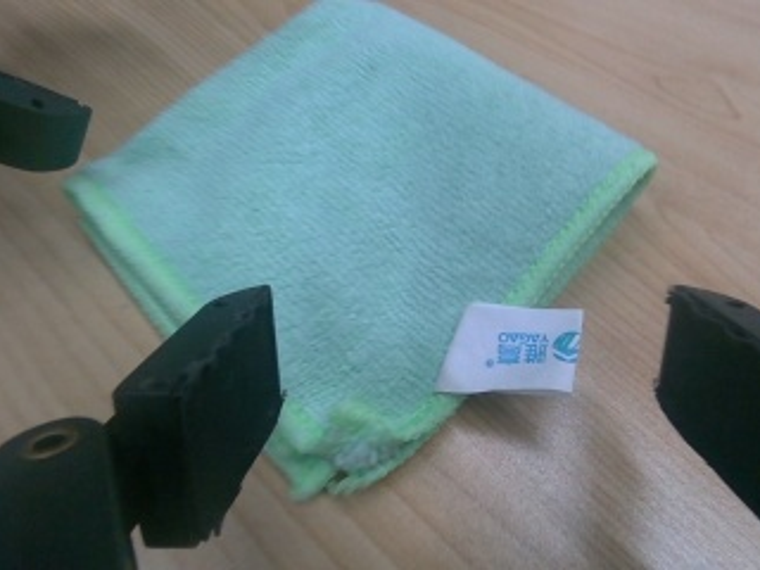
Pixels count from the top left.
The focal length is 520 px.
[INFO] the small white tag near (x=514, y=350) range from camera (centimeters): 11.6
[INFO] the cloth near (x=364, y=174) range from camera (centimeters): 14.5
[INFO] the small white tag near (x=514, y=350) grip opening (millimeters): 19
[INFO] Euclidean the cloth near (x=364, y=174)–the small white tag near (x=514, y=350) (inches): 2.6
